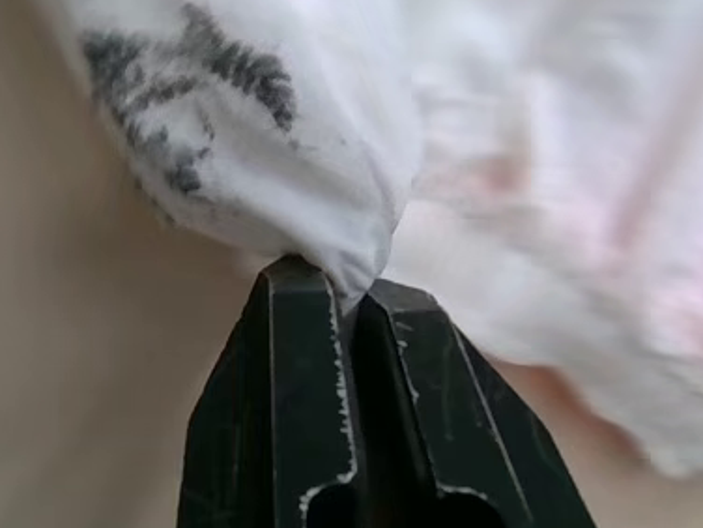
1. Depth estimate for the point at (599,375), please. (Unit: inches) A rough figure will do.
7
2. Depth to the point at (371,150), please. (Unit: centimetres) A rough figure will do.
8
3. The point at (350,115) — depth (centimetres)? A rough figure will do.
8
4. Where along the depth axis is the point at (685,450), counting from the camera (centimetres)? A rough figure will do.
19
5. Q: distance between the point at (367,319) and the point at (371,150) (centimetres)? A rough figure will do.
2
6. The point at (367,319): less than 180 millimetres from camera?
yes
